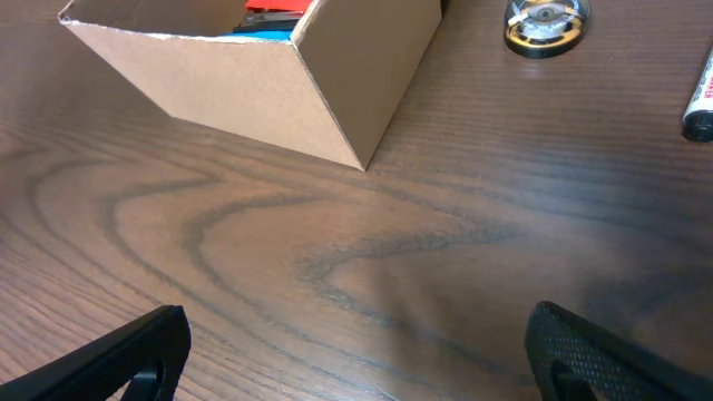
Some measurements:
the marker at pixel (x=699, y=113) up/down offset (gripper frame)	Up by 4 cm.
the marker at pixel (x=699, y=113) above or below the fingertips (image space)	Above.
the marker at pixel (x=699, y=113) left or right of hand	Right.
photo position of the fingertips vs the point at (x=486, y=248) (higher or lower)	Lower.
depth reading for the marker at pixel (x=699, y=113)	16 cm.
